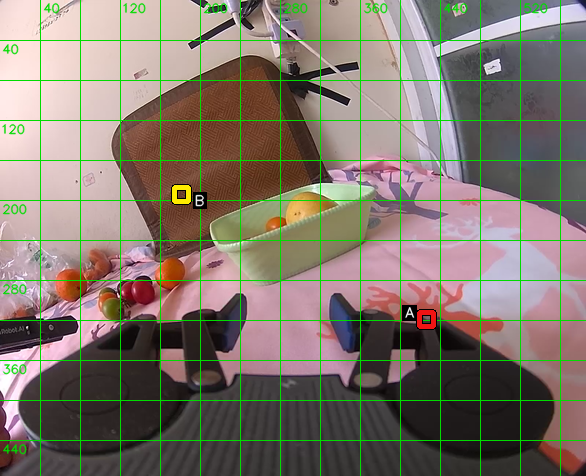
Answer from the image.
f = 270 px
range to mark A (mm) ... 84
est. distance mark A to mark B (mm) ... 523
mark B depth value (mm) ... 523
